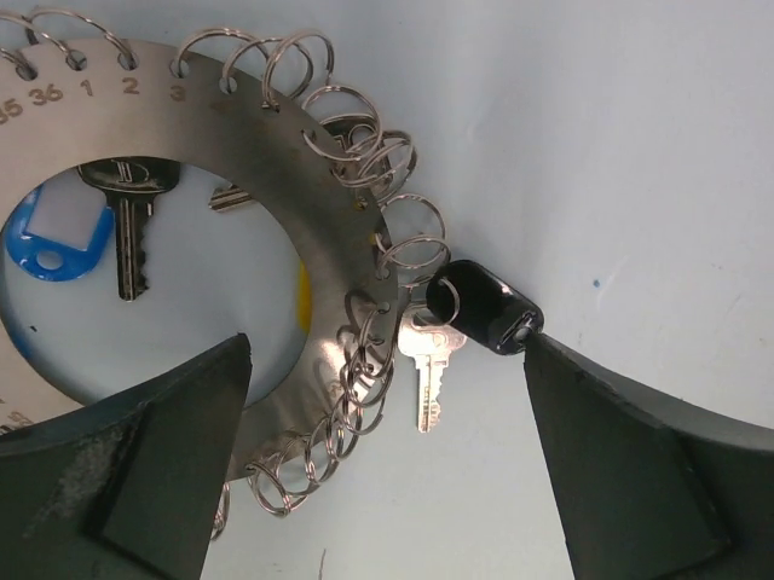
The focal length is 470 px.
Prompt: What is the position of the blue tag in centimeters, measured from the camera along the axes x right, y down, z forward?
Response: (-9.6, -1.6, 13.1)

